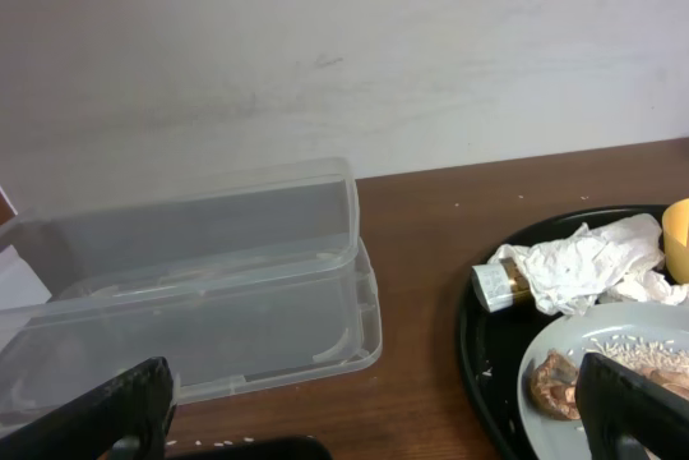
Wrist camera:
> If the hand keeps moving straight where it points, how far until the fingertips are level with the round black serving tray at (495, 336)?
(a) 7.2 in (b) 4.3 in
(a) 7.2 in
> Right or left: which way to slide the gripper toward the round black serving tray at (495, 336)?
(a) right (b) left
(a) right
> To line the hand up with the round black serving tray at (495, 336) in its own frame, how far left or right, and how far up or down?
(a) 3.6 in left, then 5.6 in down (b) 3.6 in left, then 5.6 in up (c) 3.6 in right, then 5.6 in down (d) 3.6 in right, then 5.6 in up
(c) 3.6 in right, then 5.6 in down
